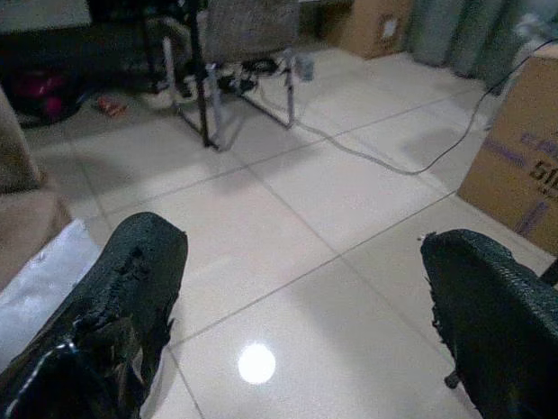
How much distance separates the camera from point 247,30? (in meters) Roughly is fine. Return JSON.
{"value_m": 1.2}

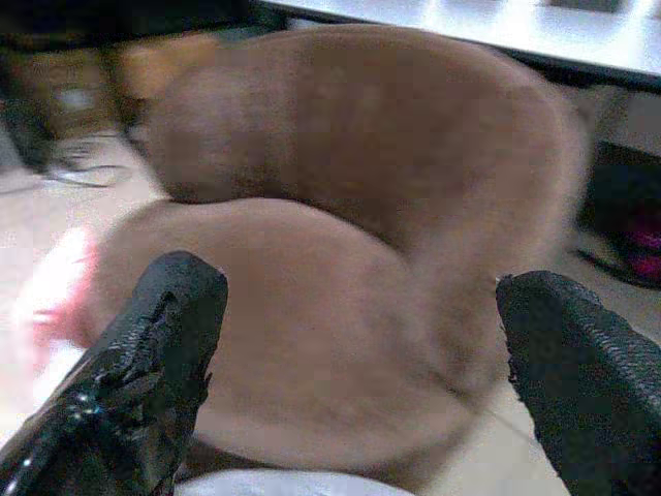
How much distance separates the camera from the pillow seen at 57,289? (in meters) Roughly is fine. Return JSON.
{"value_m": 0.7}

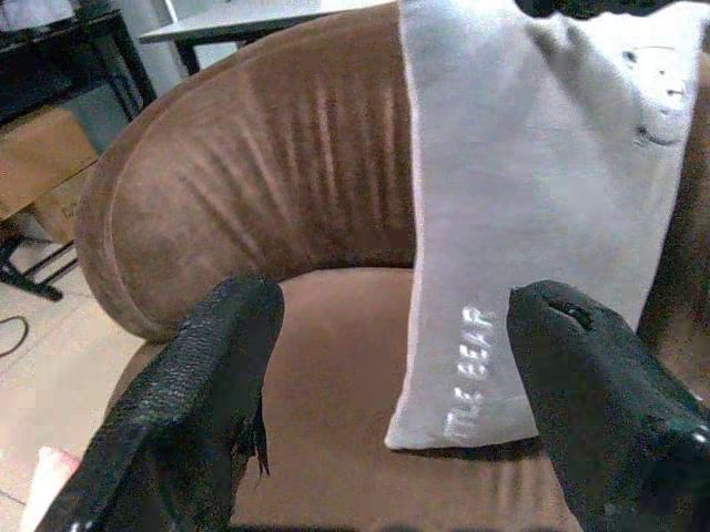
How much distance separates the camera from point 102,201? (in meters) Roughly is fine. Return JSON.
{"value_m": 0.6}

